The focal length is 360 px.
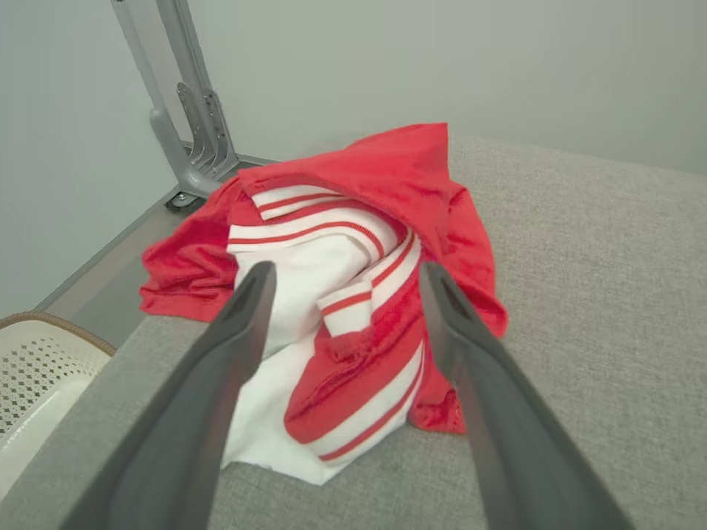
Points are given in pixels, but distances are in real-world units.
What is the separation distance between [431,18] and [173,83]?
1.616ft

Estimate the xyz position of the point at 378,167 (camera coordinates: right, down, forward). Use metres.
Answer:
(0.014, -0.055, 0.205)

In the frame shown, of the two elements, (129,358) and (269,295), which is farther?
(129,358)

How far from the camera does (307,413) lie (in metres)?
0.150

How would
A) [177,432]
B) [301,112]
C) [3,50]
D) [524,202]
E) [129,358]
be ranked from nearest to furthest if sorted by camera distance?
[177,432] → [129,358] → [524,202] → [3,50] → [301,112]

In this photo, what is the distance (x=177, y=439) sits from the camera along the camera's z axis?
2.37 inches

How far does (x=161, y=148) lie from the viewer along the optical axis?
666 mm

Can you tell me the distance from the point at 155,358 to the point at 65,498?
0.253 ft

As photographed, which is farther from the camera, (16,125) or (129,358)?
(16,125)

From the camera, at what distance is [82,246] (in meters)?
0.583

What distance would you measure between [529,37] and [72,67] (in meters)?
0.643

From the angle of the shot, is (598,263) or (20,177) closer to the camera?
(598,263)

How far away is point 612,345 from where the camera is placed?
192mm

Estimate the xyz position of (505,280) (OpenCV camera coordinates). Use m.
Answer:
(0.092, 0.009, 0.224)

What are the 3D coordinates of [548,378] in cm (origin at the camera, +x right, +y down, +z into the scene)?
(9.5, 5.5, 18.0)

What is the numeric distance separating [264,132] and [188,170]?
0.170 metres

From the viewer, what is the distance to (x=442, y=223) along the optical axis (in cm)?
20.0

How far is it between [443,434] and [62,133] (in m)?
0.642

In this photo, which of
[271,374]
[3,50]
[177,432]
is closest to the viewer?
[177,432]

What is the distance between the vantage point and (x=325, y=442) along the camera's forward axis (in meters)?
0.147

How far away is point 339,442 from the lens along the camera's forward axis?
147 mm

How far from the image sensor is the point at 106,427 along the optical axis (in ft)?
0.603

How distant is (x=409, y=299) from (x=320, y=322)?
0.042 meters
